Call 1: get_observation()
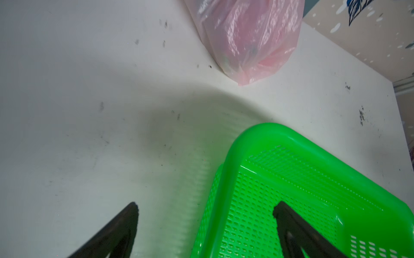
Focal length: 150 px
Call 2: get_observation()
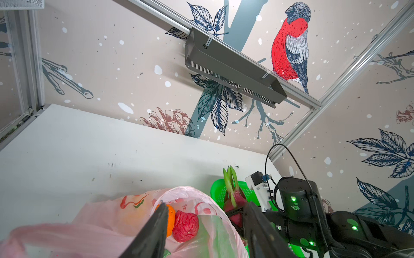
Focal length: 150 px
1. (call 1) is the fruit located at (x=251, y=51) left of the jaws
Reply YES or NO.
NO
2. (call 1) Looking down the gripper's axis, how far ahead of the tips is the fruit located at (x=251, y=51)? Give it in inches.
Roughly 6.9 in
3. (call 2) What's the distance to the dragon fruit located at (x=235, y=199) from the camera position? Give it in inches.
Roughly 16.1 in
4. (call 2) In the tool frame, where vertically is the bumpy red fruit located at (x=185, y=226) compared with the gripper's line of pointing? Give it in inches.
Down: 11.2 in
